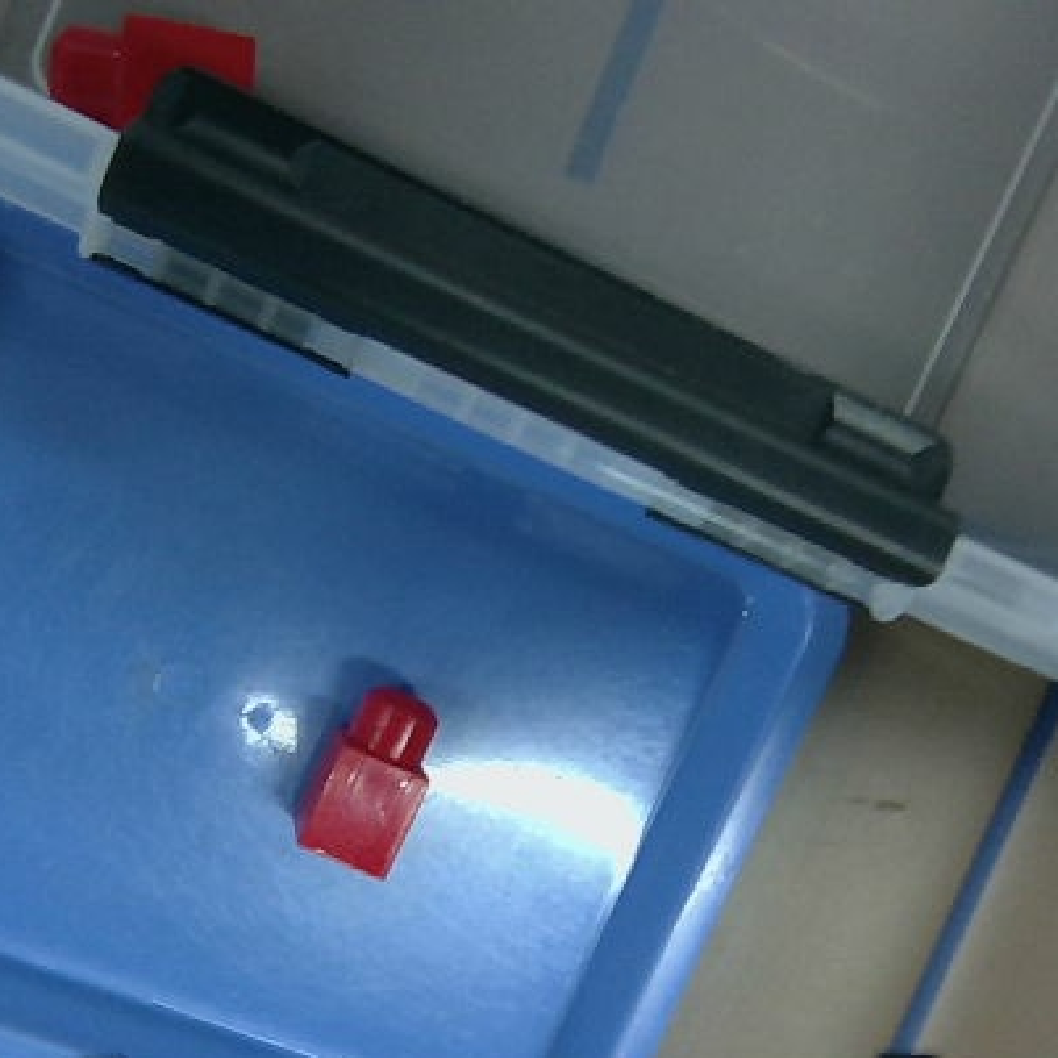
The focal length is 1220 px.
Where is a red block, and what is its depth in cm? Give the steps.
Location: (369, 782)
Edges: (337, 860), (408, 690)
Span in the image = sqrt((408 - 337)**2 + (860 - 690)**2) = 184 px
Real span ~ 6.1 cm
Depth = focal length * real span / span in the image = 1220 * 6.1 / 184 = 40.4 cm
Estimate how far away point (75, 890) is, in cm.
41.4
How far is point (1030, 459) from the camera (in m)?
0.43
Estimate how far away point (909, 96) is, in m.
0.41
